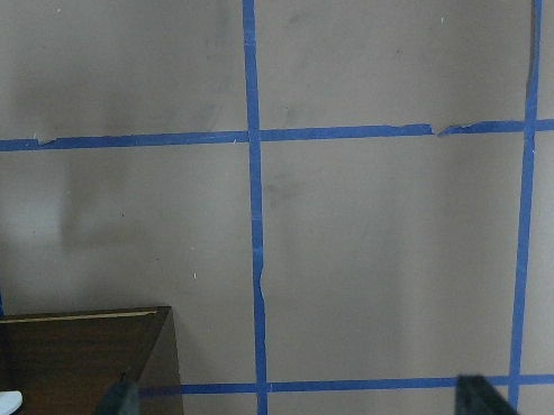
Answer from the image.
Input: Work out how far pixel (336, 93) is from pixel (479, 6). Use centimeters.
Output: 13.6 centimeters
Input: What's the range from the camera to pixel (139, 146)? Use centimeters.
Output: 45.2 centimeters
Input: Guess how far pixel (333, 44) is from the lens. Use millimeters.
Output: 440 millimeters
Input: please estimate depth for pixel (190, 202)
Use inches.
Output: 18.2 inches
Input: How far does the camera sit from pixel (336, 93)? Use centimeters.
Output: 44.8 centimeters
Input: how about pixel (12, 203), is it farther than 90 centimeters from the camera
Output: no
